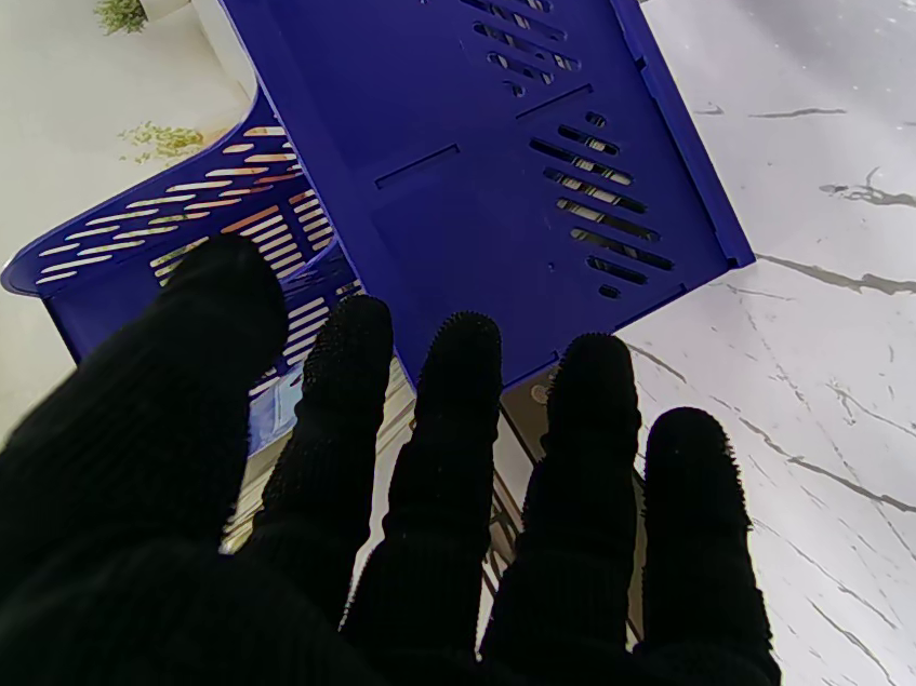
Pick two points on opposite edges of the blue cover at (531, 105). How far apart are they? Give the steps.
Real size ≈ 12.5 cm
Edge pixels: (322, 202), (657, 47)
Apparent size = √((657 − 322)² + (202 − 47)²) = 369 px
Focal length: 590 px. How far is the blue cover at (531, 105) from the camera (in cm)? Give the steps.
Distance from the camera = focal length × real size ÷ apparent size = 590 × 12.5 ÷ 369 = 20.0 cm
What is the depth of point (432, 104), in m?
0.194
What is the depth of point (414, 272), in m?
0.191
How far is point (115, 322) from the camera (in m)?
0.422
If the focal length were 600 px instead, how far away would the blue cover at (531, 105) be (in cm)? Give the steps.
Distance from the camera = focal length × real size ÷ apparent size = 600 × 12.5 ÷ 369 = 20.3 cm
